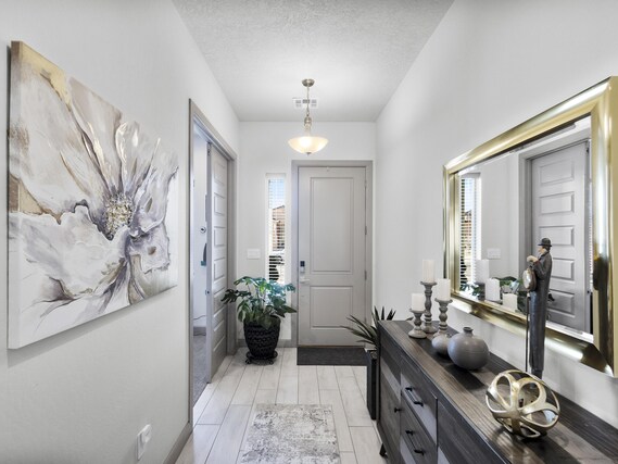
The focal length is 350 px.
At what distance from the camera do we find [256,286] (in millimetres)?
3940

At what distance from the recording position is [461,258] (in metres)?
1.98

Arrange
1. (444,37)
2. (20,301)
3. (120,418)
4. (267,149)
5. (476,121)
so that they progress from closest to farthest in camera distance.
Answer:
1. (20,301)
2. (120,418)
3. (476,121)
4. (444,37)
5. (267,149)

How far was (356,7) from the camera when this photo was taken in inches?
83.9

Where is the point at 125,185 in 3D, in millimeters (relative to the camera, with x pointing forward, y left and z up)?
(1459, 769, 195)

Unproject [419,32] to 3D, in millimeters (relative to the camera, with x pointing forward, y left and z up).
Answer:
(2421, -752, 1360)

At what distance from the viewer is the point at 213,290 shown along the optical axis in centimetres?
341

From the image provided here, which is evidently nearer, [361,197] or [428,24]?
[428,24]

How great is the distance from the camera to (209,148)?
3379mm

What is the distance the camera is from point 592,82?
1.09 metres

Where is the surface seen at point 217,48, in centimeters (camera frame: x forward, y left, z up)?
(261, 68, 137)

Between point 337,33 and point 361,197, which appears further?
point 361,197

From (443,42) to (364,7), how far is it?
0.55 meters

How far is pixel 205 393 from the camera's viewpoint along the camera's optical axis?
9.99 ft

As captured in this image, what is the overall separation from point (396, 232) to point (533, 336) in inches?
88.0

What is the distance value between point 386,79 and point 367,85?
0.18 m

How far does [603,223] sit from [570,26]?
0.67m

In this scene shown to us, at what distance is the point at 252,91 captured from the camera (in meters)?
3.41

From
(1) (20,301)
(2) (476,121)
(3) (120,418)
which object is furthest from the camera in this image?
(2) (476,121)

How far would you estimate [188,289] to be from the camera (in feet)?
7.81

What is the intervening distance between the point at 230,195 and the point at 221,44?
1.82 meters

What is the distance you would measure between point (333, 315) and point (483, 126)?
10.1 feet

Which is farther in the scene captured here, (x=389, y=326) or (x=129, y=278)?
(x=389, y=326)
